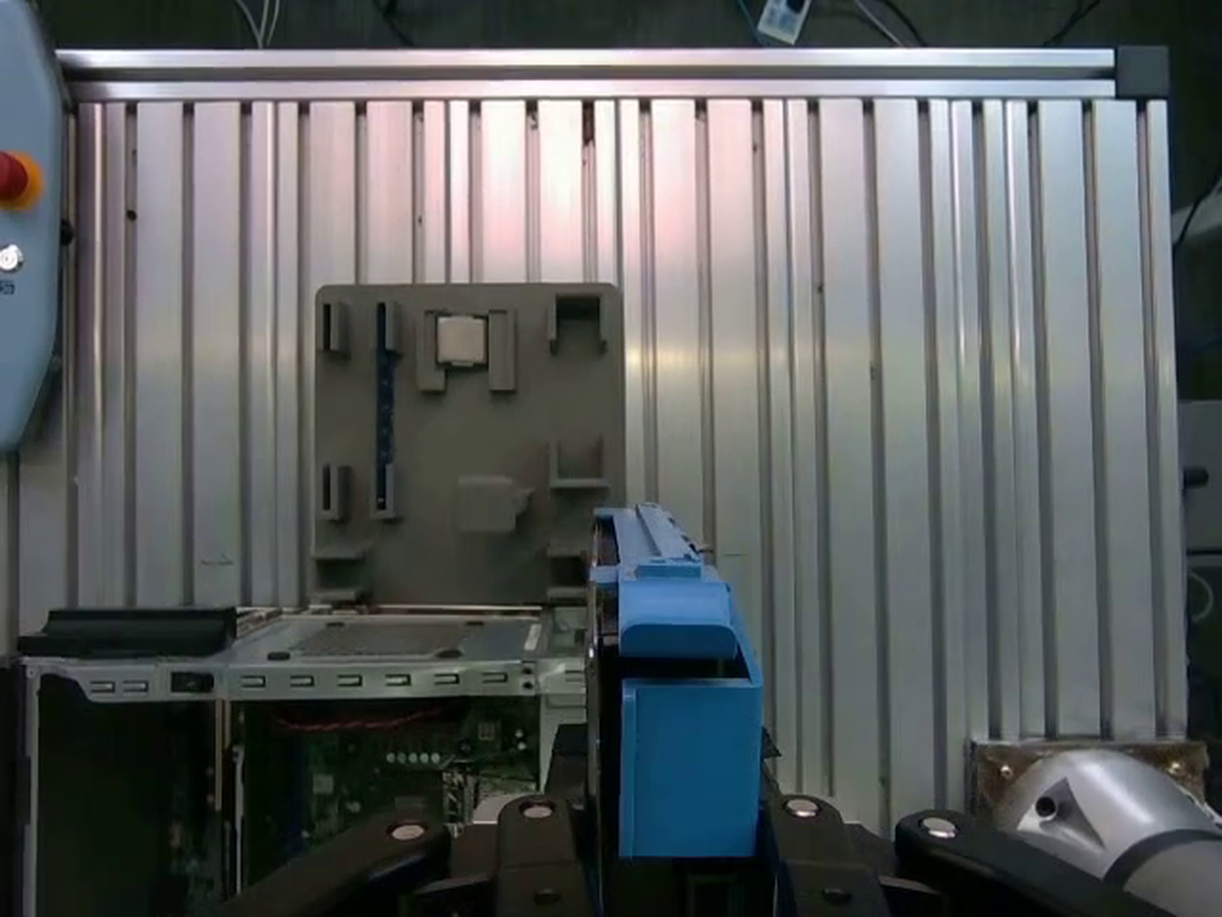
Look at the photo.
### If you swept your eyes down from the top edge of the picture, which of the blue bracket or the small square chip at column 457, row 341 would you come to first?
the small square chip

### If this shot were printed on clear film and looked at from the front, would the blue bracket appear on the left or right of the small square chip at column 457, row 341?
right

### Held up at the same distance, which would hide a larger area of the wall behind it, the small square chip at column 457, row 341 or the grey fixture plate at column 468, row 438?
the grey fixture plate

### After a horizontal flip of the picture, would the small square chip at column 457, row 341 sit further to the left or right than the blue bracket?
right

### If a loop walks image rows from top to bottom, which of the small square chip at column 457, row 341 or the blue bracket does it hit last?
the blue bracket

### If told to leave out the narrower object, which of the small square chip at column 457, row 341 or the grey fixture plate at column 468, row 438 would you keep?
the grey fixture plate

